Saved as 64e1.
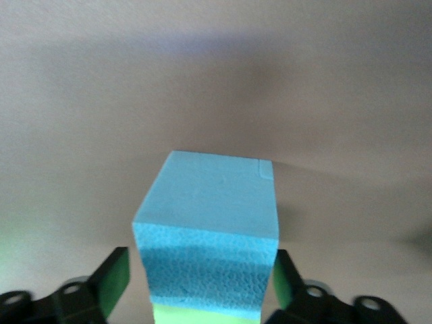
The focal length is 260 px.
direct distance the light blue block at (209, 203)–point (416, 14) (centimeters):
11.1
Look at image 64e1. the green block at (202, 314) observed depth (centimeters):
13.2
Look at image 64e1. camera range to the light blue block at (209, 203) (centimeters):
11.3
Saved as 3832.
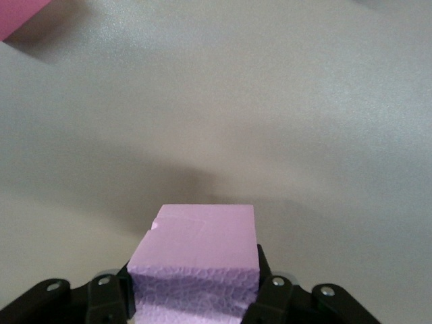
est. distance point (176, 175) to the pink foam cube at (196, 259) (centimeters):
11.0
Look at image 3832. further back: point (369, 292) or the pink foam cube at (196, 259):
point (369, 292)
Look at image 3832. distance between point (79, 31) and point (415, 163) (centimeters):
27.7
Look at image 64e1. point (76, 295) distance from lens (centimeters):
10.2
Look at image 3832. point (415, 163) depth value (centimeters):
20.6
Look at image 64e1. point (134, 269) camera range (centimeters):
21.8
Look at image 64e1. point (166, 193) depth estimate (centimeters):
11.7
